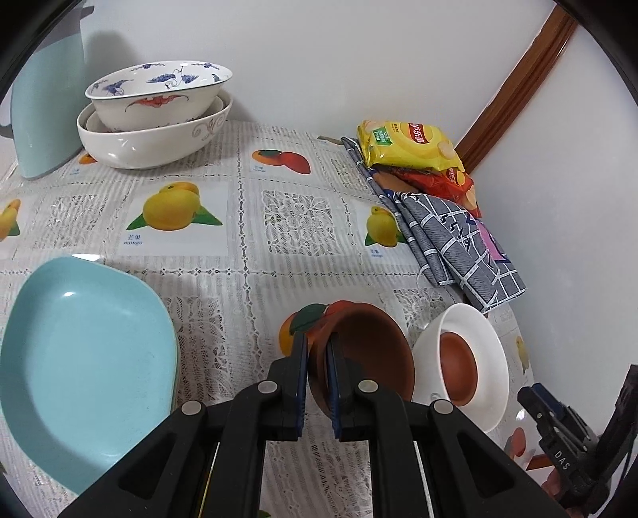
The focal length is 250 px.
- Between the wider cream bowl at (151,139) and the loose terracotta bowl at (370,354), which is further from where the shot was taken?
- The wider cream bowl.
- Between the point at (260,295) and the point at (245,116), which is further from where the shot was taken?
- The point at (245,116).
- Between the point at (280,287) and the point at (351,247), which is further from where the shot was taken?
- The point at (351,247).
